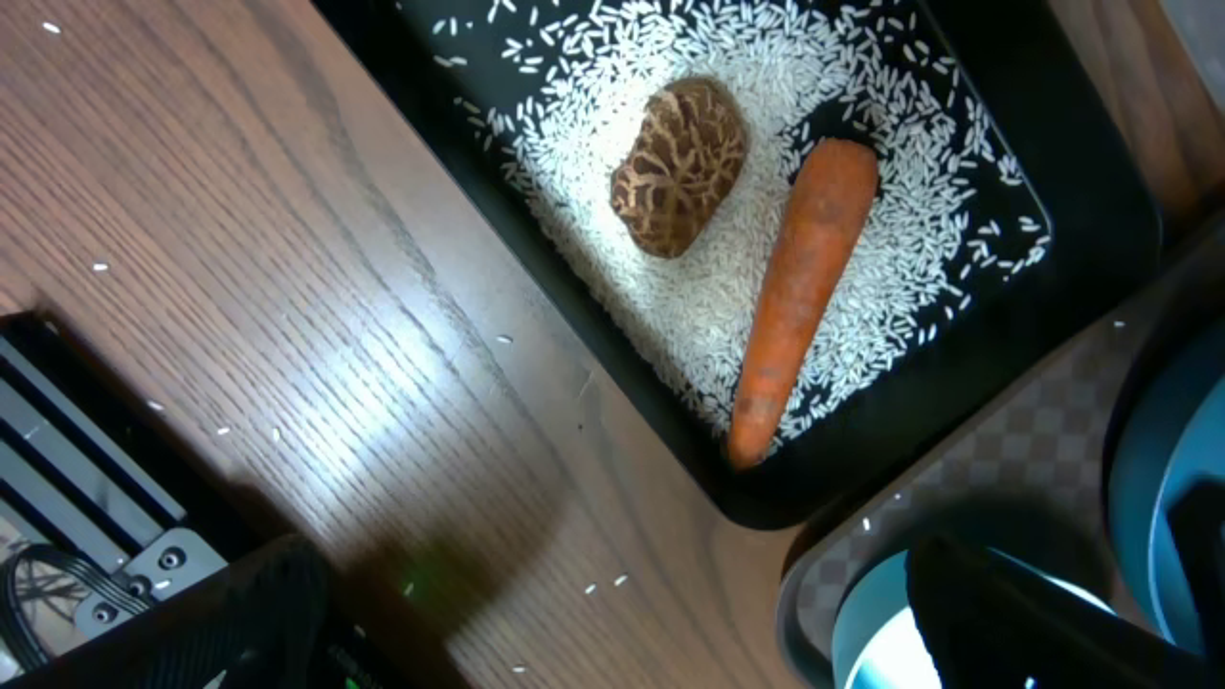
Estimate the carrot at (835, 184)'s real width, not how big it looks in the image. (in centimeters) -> The carrot at (835, 184): about 2.4cm.
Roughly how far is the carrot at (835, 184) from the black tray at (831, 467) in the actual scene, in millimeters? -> ~117mm
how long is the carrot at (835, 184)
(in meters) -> 0.135m end to end.
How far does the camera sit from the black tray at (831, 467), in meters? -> 0.262m.
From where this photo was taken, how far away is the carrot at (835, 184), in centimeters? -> Roughly 22.1cm from the viewpoint.
